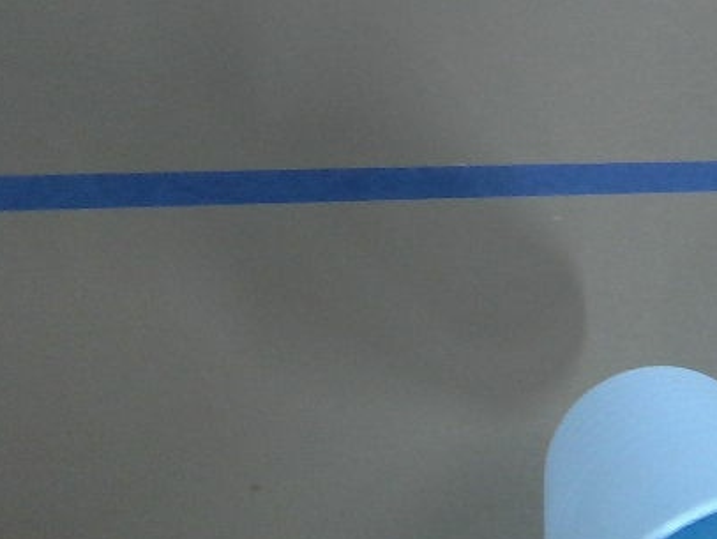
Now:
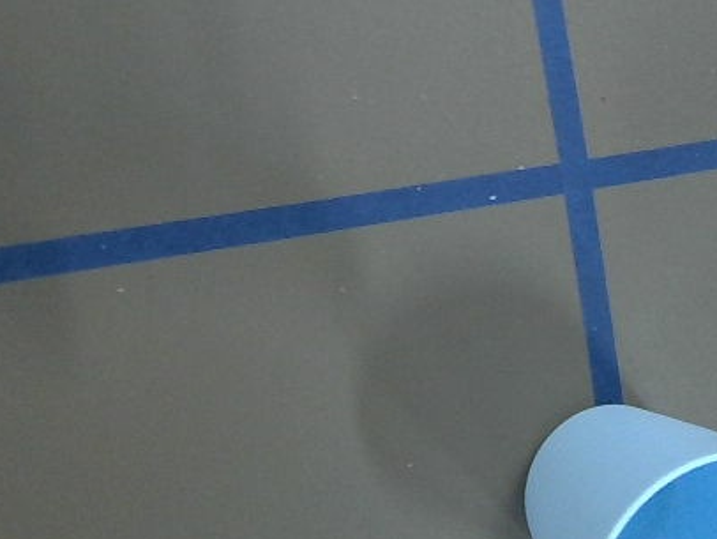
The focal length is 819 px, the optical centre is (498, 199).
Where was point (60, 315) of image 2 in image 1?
[506, 230]
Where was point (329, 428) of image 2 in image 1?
[705, 366]
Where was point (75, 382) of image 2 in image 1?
[508, 291]
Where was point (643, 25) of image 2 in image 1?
out of view
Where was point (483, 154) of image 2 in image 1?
out of view
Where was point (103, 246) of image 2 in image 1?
[550, 174]
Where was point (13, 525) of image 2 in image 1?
[439, 408]
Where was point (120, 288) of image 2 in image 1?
[558, 214]
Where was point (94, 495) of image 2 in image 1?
[508, 393]
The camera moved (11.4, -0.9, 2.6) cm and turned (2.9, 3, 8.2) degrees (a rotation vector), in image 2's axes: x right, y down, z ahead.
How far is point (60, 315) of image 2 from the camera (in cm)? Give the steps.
Same point in image 1: (506, 230)
Lens distortion: small
Without the rotation = (506, 230) rotated by (-2.9, -3, -8.2) degrees = (471, 273)
Shift in x = 471 - 60 = 411 px
Pixels from centre = 471 - 498 = -27 px
Depth = (focal length · move right - pixels from centre · move ahead) / shift = (819 · 11.4 - (-27) · 2.6) / 411 = (9336.6 - (-70.2)) / 411 = 9406.8 / 411 = 22.9 cm
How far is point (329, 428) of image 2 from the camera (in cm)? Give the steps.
Same point in image 1: (705, 366)
Lens distortion: small
Without the rotation = (705, 366) rotated by (-2.9, -3, -8.2) degrees = (687, 379)
Shift in x = 687 - 329 = 358 px
Pixels from centre = 687 - 498 = 189 px
Depth = (focal length · move right - pixels from centre · move ahead) / shift = (819 · 11.4 - 189 · 2.6) / 358 = (9336.6 - 491.4) / 358 = 8845.2 / 358 = 24.7 cm
